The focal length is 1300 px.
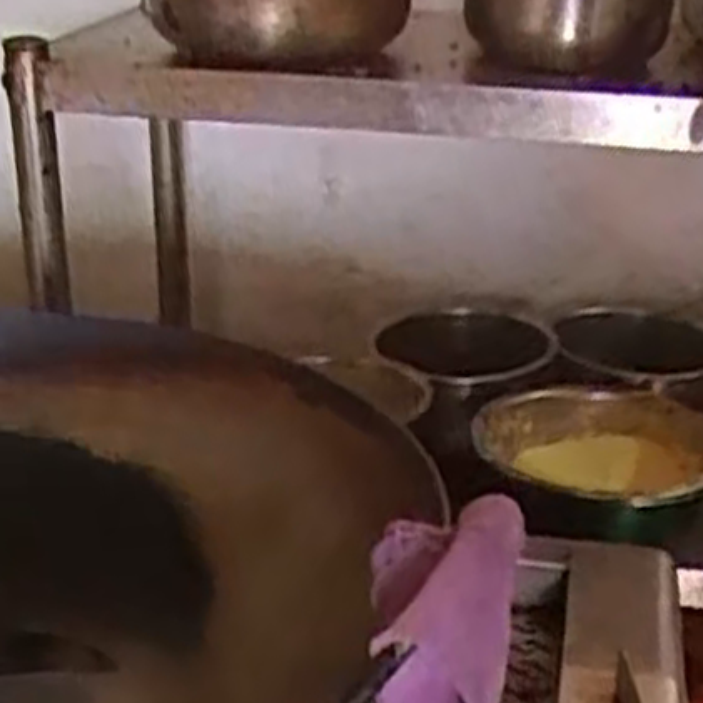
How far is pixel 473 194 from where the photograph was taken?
4.741ft

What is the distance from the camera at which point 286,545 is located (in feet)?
2.70

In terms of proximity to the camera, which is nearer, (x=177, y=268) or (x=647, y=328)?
(x=647, y=328)

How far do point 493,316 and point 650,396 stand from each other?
204 millimetres

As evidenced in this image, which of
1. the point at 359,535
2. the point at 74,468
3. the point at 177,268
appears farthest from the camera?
the point at 177,268

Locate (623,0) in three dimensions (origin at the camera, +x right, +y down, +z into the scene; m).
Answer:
(0.219, -0.281, 1.058)

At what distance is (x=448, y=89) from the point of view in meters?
1.03

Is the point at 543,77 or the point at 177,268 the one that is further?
the point at 177,268

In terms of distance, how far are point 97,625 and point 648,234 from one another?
0.92m

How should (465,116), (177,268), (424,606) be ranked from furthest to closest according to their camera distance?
(177,268)
(465,116)
(424,606)

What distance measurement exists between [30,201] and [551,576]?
542 mm

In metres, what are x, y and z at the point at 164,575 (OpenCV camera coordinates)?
(-0.120, 0.144, 0.830)

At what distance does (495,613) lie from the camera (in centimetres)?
53.5

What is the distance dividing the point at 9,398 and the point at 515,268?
30.96 inches

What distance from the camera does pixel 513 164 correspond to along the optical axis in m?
1.41

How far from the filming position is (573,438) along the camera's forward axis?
4.147 feet

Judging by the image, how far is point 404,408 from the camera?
125.3 cm

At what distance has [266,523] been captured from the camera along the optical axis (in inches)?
33.05

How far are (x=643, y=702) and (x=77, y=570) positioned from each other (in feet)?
1.20

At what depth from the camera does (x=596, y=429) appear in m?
1.27

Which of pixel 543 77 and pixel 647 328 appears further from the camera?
pixel 647 328

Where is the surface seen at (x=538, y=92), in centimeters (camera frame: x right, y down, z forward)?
(14.6, -20.2, 102.8)

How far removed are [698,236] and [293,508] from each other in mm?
839
